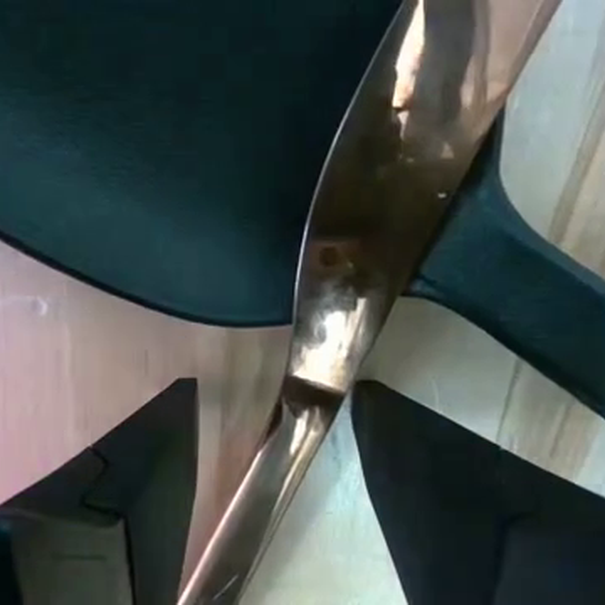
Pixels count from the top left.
Input: To center the gripper's aim on the shiny blade, which vertical direction in the camera picture? Answer in JSON.
Output: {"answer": "up"}
Input: Compute the lateral displacement of the shiny blade from the center of the fingertips. I need it in millimetres. A rough figure will do. Answer in JSON. Count right as positive.
Output: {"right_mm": 18}
